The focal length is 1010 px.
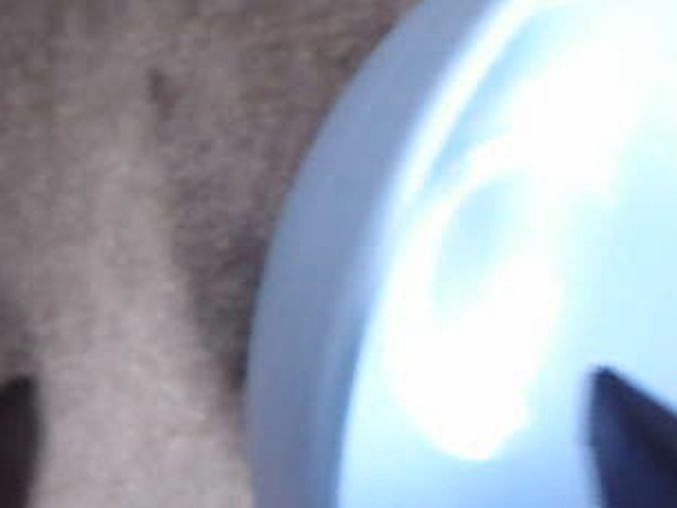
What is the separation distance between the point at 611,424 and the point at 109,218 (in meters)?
0.07

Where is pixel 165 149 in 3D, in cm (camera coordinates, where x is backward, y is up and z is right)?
(-13.4, 1.4, -2.3)

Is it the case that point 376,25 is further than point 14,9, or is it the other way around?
point 376,25

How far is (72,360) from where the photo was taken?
0.13 meters

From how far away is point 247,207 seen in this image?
0.464 feet

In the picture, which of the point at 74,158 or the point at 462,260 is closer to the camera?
the point at 74,158

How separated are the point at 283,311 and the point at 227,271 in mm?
48

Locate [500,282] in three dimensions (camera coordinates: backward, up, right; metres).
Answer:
(-0.154, -0.004, 0.024)

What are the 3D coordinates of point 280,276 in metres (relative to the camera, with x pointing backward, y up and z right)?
(-0.099, -0.002, -0.006)

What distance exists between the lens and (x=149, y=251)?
136 mm

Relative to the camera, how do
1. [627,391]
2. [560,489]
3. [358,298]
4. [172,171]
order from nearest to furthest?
[358,298], [627,391], [172,171], [560,489]

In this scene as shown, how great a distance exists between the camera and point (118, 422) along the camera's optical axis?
0.14 metres

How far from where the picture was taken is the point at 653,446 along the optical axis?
0.10m

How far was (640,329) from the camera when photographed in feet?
0.55

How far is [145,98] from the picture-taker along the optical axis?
0.13 meters

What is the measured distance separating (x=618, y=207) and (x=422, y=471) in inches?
2.02

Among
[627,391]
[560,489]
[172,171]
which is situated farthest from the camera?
[560,489]

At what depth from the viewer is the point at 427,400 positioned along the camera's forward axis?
0.496ft

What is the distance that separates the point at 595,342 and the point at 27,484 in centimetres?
8.9

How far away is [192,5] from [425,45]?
50 millimetres

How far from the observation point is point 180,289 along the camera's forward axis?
0.14 metres
